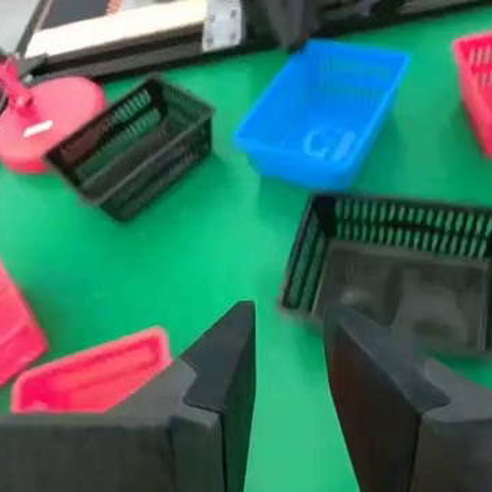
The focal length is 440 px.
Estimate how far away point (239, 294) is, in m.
0.38
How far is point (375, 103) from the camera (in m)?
0.45
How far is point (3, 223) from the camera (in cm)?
49.3
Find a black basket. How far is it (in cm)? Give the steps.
Position in the image: (424, 261)
Opposite edges: (405, 326), (419, 201)
Apparent size = √((419 − 405)² + (326 − 201)²) = 126 px
Actual size ≈ 9.4 cm
Depth = focal length × actual size ÷ apparent size = 440 × 9.4 ÷ 126 = 32.8 cm
